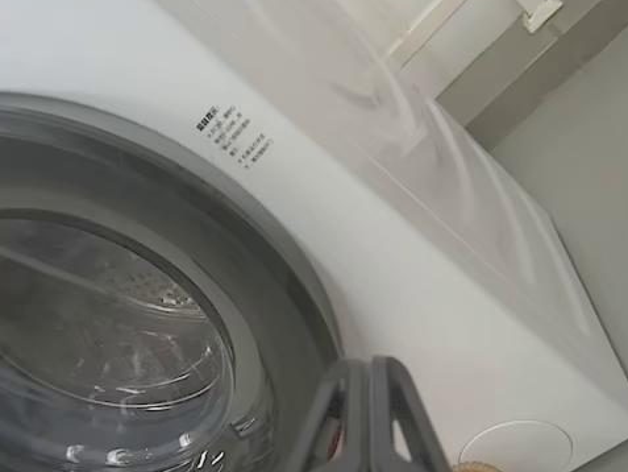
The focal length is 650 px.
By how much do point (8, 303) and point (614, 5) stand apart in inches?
41.15

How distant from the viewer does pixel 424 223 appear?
1.583 ft

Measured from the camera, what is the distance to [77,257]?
541mm

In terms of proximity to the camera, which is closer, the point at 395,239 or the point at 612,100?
the point at 395,239

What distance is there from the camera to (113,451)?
0.648 m

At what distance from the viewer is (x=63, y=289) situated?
0.565 m

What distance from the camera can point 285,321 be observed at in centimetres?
47.3

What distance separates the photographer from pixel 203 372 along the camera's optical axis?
604 millimetres

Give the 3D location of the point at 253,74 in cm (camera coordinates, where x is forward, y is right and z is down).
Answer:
(44.1, -4.1, -10.7)

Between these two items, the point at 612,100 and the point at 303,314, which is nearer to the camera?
the point at 303,314

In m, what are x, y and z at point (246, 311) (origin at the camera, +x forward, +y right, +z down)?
(0.478, -0.050, 0.056)

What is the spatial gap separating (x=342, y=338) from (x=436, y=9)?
0.841 m

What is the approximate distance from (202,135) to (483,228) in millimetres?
278

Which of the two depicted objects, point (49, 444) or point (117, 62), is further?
point (49, 444)

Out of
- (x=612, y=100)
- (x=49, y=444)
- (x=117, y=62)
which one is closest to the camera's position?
(x=117, y=62)

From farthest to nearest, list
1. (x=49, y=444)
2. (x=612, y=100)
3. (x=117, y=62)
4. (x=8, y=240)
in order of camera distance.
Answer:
1. (x=612, y=100)
2. (x=49, y=444)
3. (x=8, y=240)
4. (x=117, y=62)

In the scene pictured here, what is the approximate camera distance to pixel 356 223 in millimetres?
468

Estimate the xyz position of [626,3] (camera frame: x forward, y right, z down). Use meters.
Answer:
(1.102, 0.532, -0.398)

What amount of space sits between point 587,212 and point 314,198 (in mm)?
539

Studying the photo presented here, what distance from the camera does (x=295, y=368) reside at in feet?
1.639

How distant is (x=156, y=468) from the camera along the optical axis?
62.7 centimetres

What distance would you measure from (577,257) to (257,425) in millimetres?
484

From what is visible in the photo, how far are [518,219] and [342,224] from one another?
0.318 m
